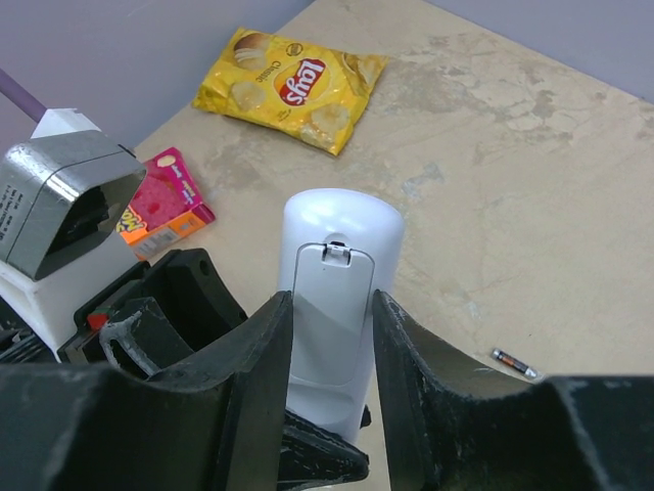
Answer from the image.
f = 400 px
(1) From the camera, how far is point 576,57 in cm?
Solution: About 52.1 centimetres.
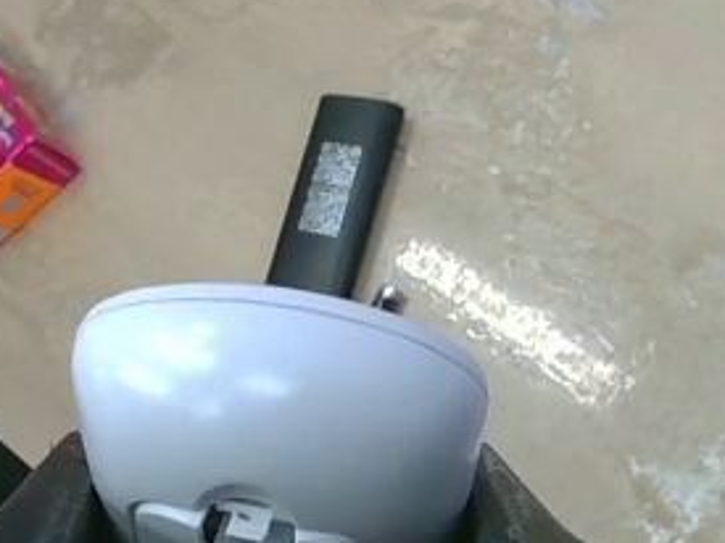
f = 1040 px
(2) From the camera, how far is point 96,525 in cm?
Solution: About 11.1 centimetres.
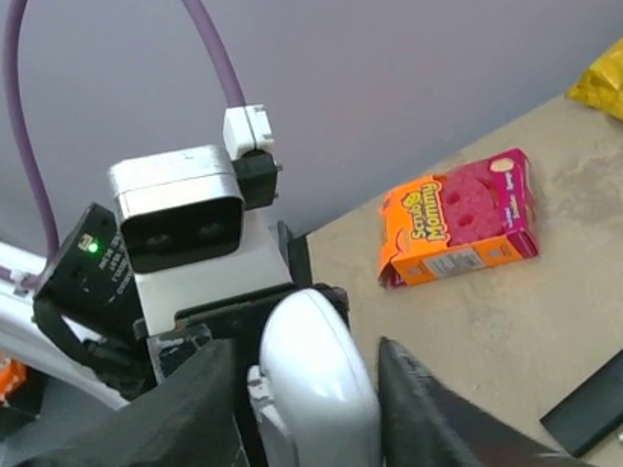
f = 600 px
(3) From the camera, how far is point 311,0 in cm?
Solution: About 59.3 centimetres.
